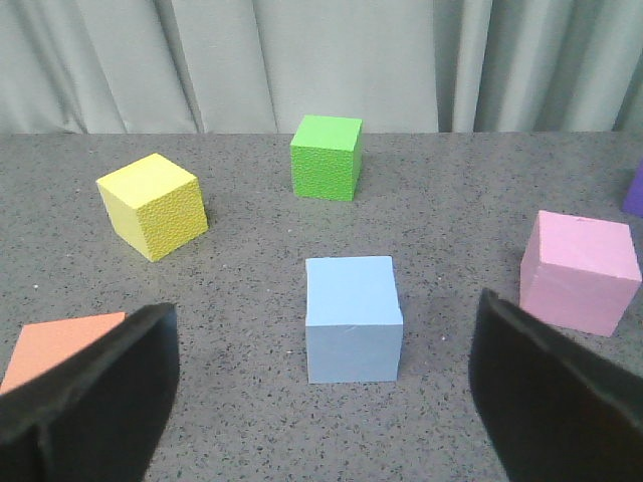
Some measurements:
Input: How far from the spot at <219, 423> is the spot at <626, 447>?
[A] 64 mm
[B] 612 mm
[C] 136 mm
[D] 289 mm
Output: D
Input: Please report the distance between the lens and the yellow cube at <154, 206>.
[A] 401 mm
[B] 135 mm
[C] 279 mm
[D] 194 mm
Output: A
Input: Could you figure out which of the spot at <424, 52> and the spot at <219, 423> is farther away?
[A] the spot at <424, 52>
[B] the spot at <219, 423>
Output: A
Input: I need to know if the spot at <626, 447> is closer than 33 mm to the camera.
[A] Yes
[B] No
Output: B
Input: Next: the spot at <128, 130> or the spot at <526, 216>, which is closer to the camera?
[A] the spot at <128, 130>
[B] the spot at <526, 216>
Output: B
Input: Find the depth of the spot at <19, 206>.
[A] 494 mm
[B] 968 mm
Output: A
